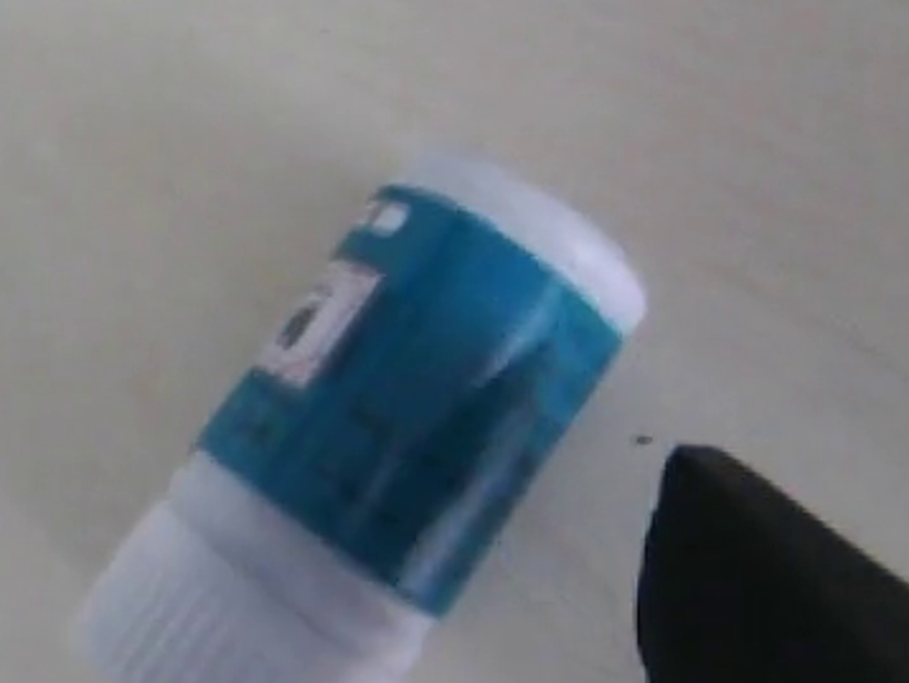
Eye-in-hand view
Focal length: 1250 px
How far must I translate sideways so my jaws align with the bottle at pixel x=371, y=465? -> Right 0.4 inches.
